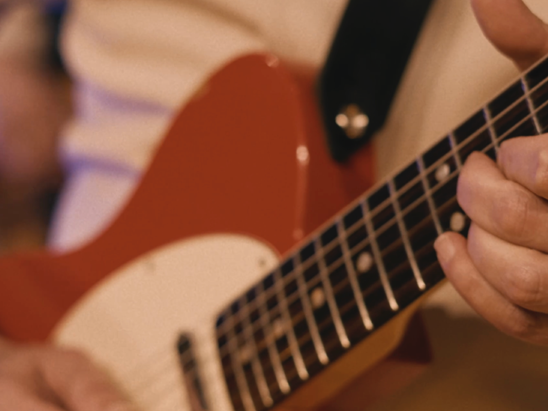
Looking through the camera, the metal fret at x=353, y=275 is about 44.2 cm away.
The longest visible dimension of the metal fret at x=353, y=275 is 5.1 cm.
